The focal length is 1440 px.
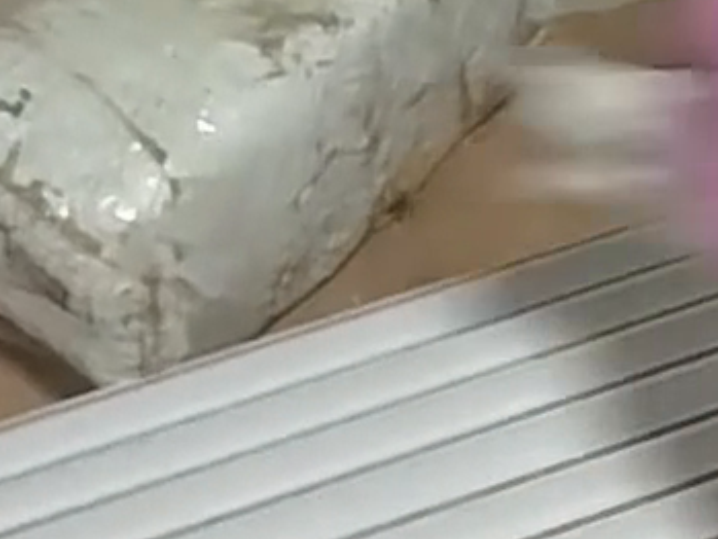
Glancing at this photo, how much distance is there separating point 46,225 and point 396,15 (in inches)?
5.65

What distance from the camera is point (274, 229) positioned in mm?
460

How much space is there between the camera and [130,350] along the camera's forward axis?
17.16 inches

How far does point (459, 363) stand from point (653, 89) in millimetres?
111

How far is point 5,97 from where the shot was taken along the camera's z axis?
0.437 meters

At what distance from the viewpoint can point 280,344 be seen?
0.467m

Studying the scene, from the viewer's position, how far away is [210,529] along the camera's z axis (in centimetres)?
41.7

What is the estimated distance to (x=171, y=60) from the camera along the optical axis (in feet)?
1.450

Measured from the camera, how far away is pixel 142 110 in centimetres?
42.5

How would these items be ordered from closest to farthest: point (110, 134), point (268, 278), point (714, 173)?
point (714, 173) → point (110, 134) → point (268, 278)

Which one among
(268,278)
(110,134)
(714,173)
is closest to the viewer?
(714,173)

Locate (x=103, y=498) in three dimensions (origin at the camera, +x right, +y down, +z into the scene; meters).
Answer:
(-0.076, 0.068, 0.423)

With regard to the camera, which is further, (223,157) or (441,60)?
(441,60)

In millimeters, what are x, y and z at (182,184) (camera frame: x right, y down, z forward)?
(-52, -25, 419)

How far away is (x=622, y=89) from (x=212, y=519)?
0.552ft

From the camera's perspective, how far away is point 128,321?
1.409ft

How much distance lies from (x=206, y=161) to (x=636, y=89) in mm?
126

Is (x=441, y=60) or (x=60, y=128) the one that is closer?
(x=60, y=128)

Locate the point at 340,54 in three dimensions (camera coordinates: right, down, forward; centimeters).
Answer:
(-0.6, -6.9, 46.0)

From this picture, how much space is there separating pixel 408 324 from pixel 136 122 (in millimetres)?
110

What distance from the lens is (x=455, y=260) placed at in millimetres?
539

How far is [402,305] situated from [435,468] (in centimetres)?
6.7
